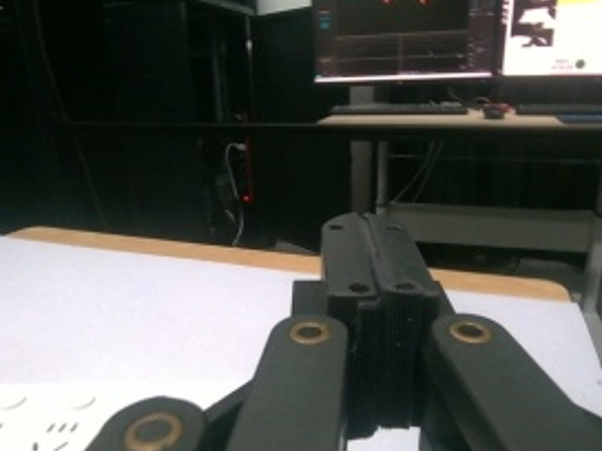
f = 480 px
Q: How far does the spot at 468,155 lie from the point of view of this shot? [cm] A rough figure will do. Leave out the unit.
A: 212
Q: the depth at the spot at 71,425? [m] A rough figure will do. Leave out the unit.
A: 0.27
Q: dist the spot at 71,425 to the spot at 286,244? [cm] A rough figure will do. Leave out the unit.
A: 227
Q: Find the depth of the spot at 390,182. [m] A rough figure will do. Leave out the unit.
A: 2.29
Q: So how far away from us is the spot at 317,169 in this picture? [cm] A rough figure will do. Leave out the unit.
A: 235
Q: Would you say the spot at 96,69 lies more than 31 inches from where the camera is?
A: Yes
